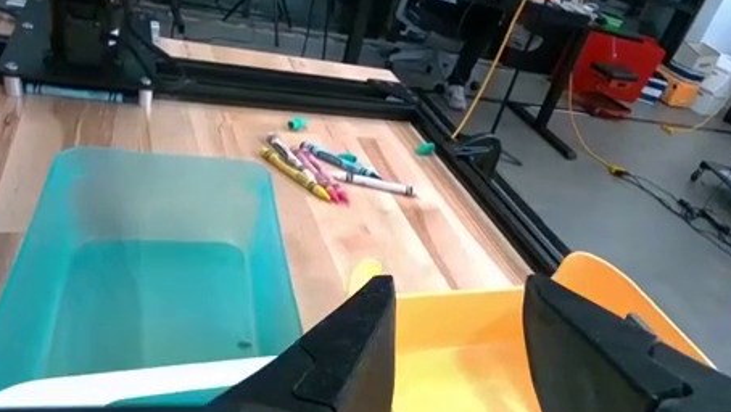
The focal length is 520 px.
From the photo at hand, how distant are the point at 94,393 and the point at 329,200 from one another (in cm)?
29.9

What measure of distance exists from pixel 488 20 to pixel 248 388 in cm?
266.7

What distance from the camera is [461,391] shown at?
32.8cm

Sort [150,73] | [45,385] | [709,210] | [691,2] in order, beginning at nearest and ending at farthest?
[45,385] < [150,73] < [709,210] < [691,2]

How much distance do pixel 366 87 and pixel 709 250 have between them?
2533mm

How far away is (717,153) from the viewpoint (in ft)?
12.790

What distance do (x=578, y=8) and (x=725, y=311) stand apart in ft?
5.279

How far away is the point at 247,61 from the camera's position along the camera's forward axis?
2.277ft

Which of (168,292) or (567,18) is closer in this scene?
(168,292)

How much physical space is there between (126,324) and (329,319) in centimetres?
27.8

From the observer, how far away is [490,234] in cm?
50.2

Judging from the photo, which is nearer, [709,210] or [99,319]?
[99,319]

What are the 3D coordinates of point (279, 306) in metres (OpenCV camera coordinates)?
(-0.050, 0.060, 0.316)

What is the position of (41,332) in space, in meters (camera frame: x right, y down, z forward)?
(-0.169, 0.066, 0.290)

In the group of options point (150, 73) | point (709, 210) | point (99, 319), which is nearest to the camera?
point (99, 319)

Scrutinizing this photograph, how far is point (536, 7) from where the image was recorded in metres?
2.437

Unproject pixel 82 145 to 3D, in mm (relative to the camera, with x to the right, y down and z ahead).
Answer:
(-237, -51, 465)

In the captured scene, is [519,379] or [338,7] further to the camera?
[338,7]

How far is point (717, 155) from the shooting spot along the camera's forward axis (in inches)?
151.89

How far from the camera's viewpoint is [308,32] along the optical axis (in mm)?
3433

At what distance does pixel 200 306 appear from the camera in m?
0.345

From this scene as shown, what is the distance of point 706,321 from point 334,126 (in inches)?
79.73

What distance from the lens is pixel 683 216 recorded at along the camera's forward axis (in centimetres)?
275.2
